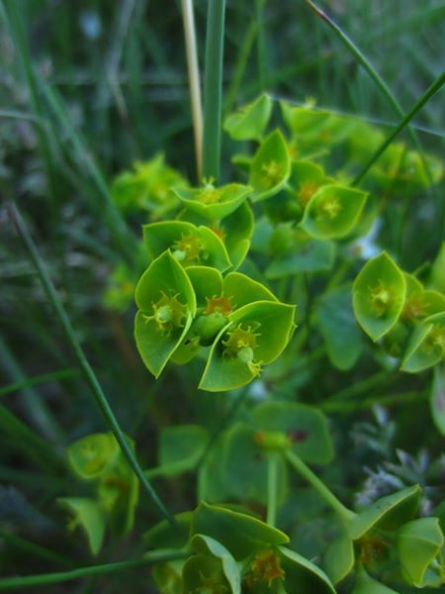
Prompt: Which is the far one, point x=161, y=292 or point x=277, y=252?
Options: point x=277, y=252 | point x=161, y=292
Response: point x=277, y=252

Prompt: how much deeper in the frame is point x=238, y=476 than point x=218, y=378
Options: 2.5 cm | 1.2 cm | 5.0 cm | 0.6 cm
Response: 5.0 cm

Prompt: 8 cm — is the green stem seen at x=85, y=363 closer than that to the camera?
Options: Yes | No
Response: No

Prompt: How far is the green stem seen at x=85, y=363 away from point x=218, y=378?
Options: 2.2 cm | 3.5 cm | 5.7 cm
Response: 2.2 cm

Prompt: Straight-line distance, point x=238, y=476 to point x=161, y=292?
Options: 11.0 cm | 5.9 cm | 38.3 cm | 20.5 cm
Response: 5.9 cm

